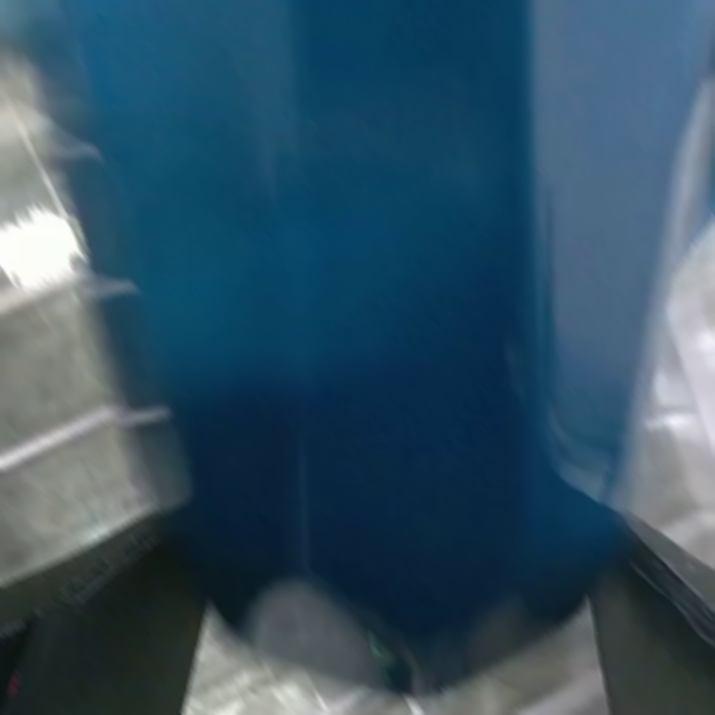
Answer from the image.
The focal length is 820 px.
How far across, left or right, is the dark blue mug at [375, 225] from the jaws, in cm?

Left 0.2 centimetres.

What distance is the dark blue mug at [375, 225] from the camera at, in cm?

10.7 centimetres.

